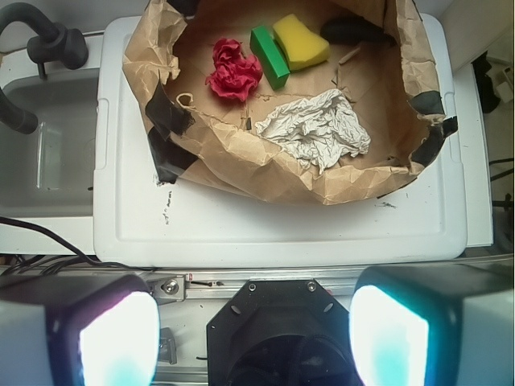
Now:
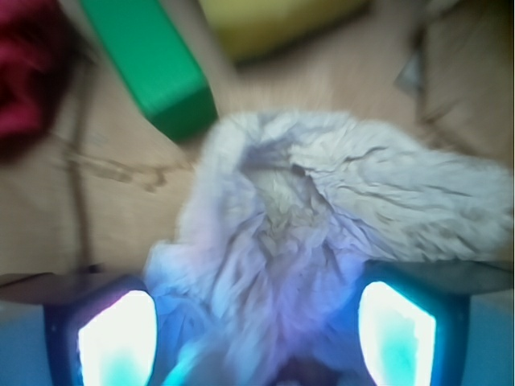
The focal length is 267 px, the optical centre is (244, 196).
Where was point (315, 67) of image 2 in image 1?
[310, 76]
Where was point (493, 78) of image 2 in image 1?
[357, 82]
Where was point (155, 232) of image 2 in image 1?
[265, 112]
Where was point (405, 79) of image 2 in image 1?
[333, 81]
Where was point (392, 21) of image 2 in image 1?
[332, 66]
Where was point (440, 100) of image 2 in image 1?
[341, 87]
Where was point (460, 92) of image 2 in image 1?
[347, 85]
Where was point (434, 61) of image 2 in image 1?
[340, 77]
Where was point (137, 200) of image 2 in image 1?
[261, 104]
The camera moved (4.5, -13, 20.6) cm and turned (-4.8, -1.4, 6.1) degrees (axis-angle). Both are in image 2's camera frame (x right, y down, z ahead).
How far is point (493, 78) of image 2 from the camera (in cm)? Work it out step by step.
In image 1: (357, 82)
Lens distortion: too large to triangulate
Estimated depth ~ 6.8 cm
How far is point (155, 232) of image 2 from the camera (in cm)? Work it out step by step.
In image 1: (265, 112)
Lens distortion: small
Corrected for the turn = (265, 112) rotated by (4.8, 1.4, -6.1) degrees = (262, 84)
Shift in y = 84 - 232 = -148 px
Pixels from centre = 84 - 196 = -112 px
Depth = (focal length * move down - pixels from centre * move ahead) / shift = (267 * (-13) - (-112) * 20.6) / (-148) = (-3471 - (-2307.2)) / (-148) = -1163.8 / (-148) = 7.9 cm
